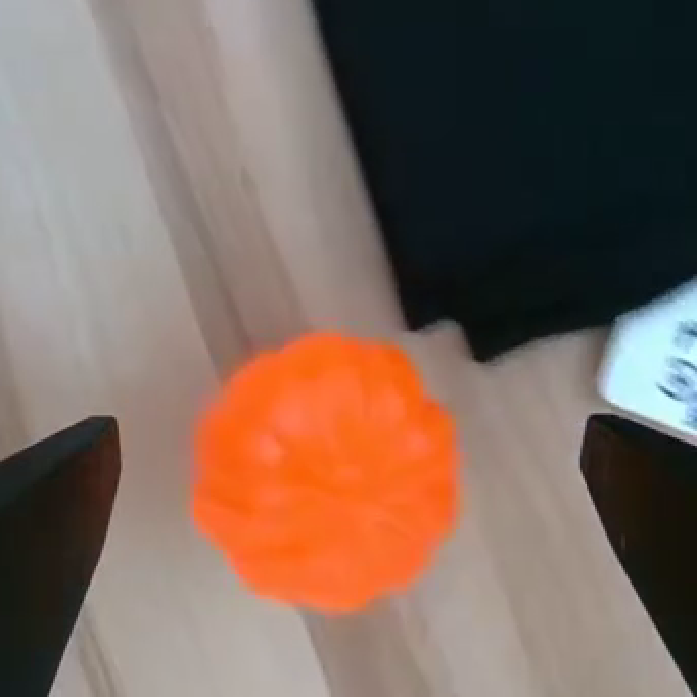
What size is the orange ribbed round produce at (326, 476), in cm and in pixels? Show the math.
Actual size ≈ 4.7 cm
Endpoints: (326, 336), (326, 610)
Size in pixels = 610 − 336 = 274 px
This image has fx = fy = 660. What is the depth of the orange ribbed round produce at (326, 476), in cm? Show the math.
Distance = focal length × actual size / size in pixels = 660 × 4.7 / 274 = 11.3 cm
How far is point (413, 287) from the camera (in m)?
0.14
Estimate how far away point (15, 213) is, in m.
0.13
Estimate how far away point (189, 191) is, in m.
0.14
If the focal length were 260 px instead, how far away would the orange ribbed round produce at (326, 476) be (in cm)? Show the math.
Distance = focal length × actual size / size in pixels = 260 × 4.7 / 274 = 4.5 cm
